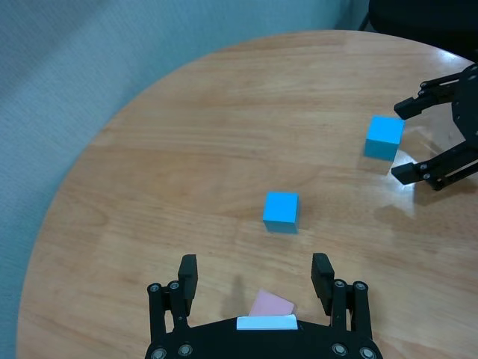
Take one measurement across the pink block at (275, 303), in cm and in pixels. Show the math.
Real size ≈ 3.2 cm
Edges: (253, 303), (293, 303)
Size in the image = 293 − 253 = 40 px
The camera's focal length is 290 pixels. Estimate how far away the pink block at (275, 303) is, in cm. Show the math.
Distance = focal length × real size / size in the image = 290 × 3.2 / 40 = 23.2 cm
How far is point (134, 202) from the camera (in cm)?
36.7
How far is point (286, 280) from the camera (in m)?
0.271
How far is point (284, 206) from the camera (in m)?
0.276
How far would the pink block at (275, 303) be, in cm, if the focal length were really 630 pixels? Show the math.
Distance = focal length × real size / size in the image = 630 × 3.2 / 40 = 50.4 cm
